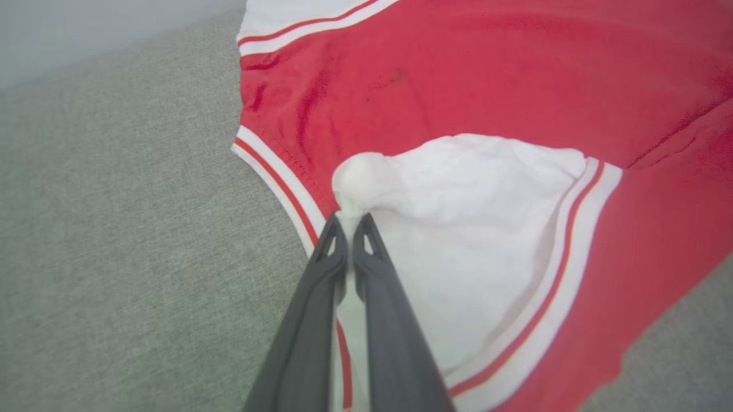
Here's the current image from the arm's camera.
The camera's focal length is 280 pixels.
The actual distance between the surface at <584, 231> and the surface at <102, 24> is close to 49.1 cm.
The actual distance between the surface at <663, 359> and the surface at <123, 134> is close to 32.0 cm.
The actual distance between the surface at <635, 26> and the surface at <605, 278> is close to 22.0 cm.
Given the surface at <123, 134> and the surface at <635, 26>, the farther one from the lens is the surface at <635, 26>.
